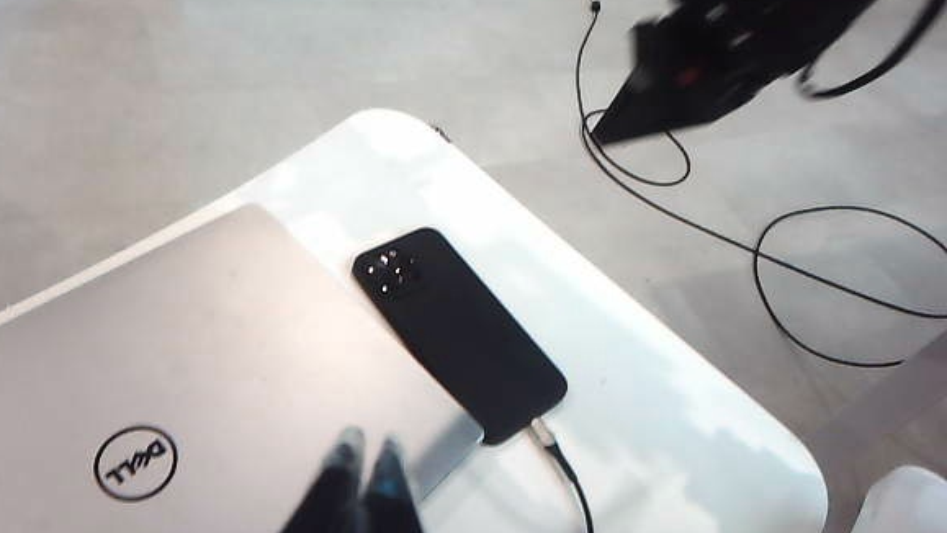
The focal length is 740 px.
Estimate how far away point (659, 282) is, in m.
1.57
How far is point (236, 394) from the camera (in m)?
0.43
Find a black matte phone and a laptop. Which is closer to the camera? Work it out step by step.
Black matte phone: pixel (447, 318), depth ≈ 51.0 cm
Laptop: pixel (152, 417), depth ≈ 40.4 cm
Depths: 40.4 < 51.0
Answer: laptop
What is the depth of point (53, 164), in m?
1.38
